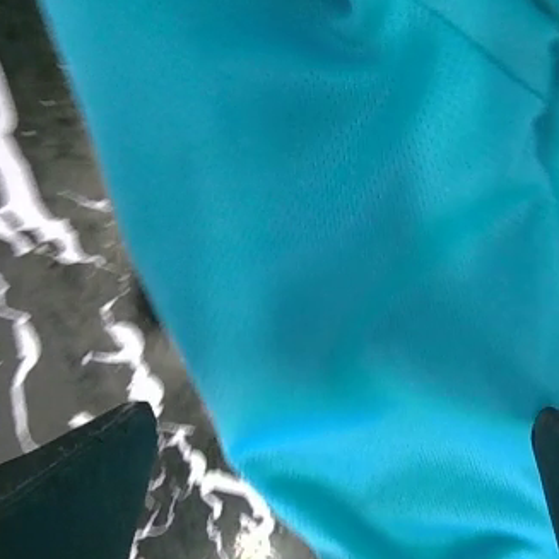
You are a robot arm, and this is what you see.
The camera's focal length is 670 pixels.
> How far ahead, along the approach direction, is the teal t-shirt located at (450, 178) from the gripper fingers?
3.4 centimeters.
